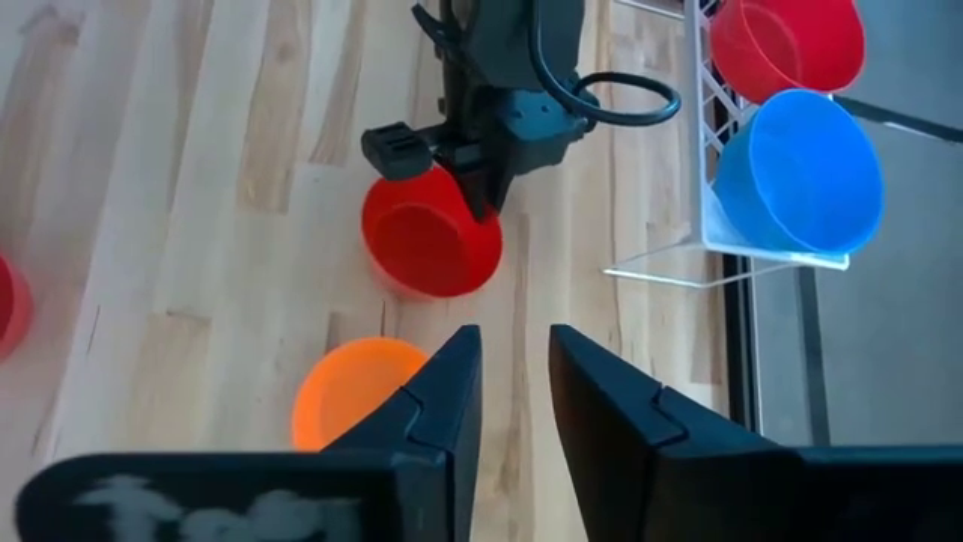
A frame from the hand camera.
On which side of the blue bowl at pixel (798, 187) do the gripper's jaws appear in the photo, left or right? left
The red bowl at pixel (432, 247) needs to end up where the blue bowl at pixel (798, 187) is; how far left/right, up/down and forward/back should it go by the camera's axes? 11.5 in right, then 1.8 in up, then 2.1 in back
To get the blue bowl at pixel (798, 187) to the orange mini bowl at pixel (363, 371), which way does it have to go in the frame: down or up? down
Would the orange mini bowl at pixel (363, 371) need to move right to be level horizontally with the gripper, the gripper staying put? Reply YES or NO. YES
